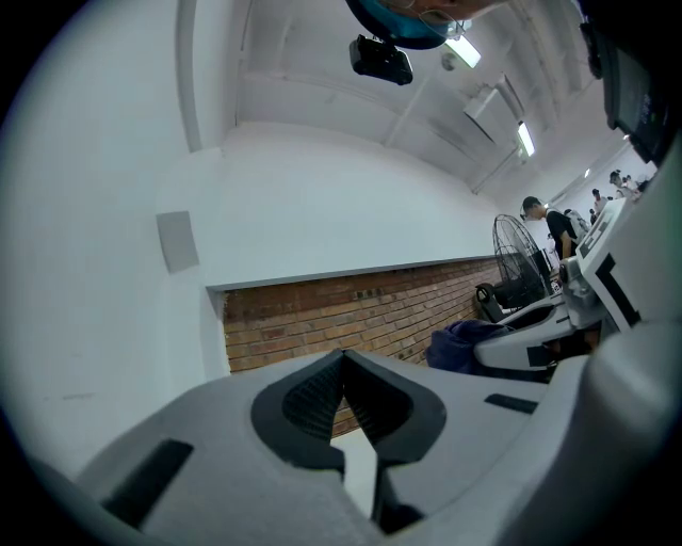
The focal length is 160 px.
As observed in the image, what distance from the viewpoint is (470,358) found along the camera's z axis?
13.2 centimetres

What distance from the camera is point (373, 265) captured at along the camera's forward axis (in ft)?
2.82

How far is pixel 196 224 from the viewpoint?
0.48 m

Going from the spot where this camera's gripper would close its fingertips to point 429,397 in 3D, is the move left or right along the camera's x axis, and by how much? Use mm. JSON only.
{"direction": "right", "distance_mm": 29}

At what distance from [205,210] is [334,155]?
3.663 ft

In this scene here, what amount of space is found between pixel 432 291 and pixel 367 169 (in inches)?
46.06

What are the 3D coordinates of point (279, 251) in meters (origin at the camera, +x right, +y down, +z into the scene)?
(-0.291, -0.105, 0.707)

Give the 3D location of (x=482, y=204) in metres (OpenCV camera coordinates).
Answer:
(2.736, -1.371, 2.415)

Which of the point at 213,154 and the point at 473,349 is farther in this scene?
the point at 213,154

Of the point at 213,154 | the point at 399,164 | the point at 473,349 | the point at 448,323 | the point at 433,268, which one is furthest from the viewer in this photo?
the point at 399,164

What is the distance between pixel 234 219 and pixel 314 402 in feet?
2.85

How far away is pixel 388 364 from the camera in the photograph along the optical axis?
83mm

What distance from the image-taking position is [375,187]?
117.4cm

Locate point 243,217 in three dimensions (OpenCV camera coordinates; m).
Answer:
(-0.496, -0.285, 0.703)

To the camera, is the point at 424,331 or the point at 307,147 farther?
the point at 307,147

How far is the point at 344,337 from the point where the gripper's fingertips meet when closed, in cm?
75.0

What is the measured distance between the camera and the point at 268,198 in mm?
791

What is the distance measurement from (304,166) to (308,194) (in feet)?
0.99

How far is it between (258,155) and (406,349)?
1638 millimetres

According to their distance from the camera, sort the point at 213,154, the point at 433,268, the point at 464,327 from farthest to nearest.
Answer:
the point at 433,268 → the point at 213,154 → the point at 464,327

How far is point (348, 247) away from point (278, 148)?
998 mm

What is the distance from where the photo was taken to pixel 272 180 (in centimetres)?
85.1

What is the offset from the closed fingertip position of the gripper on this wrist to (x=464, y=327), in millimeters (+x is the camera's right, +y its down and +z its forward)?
(134, 10, 46)

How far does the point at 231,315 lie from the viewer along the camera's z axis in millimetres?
665

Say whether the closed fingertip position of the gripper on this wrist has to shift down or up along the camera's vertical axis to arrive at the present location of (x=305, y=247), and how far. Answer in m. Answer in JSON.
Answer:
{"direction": "up", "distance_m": 0.179}

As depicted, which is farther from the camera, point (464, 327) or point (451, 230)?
point (451, 230)

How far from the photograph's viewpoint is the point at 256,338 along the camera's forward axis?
0.67 metres
